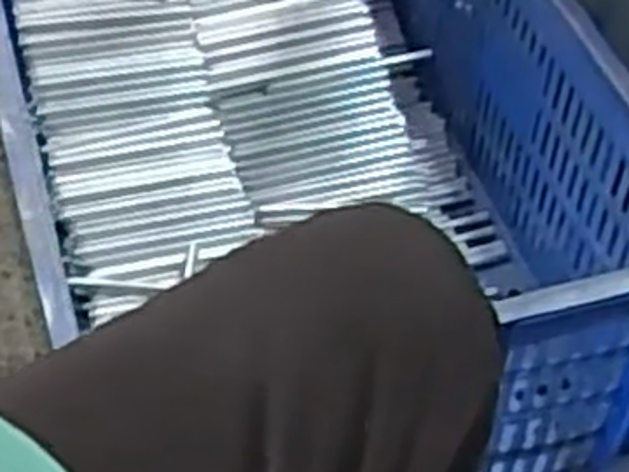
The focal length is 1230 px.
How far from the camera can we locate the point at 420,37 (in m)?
1.20

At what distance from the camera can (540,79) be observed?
0.99 metres

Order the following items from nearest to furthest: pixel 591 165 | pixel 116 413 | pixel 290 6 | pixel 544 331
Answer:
pixel 116 413 → pixel 544 331 → pixel 591 165 → pixel 290 6

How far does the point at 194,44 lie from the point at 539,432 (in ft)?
1.50

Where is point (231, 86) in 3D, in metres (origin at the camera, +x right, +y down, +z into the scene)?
(-0.072, -0.130, 1.071)

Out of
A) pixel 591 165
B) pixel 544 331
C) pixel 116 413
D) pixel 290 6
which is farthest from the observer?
pixel 290 6

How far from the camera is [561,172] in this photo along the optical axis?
984mm

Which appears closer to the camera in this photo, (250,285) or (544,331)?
(250,285)

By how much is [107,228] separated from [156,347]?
562mm

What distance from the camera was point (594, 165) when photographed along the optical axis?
921 mm

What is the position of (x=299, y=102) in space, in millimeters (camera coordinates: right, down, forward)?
(-13, -116, 1073)

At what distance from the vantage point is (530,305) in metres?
0.72

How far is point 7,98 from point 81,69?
23.2cm

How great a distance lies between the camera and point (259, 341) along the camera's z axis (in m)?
0.46

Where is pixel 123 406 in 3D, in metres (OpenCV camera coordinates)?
(-0.070, 0.062, 0.446)

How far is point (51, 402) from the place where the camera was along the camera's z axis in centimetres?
44.4

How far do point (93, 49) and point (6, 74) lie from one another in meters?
0.22

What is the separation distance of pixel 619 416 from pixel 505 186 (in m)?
0.29

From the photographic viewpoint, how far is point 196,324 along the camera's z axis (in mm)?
456

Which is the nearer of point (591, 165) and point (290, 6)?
point (591, 165)

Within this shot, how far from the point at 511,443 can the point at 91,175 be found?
404mm

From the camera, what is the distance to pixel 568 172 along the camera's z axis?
3.186ft

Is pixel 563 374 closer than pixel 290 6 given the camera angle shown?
Yes
